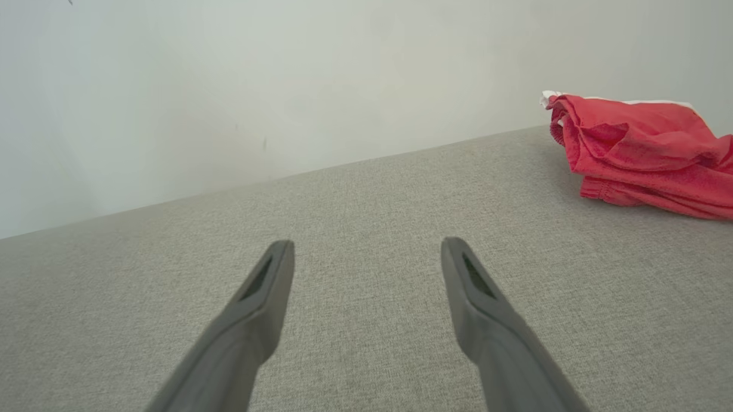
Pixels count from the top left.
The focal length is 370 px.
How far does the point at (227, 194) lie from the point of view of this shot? 0.435 m
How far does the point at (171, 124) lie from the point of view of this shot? 0.589 m
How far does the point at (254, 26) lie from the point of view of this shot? 0.541 m
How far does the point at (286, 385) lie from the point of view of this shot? 0.188 m
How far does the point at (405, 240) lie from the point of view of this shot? 0.276 m
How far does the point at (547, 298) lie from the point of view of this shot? 0.208 m
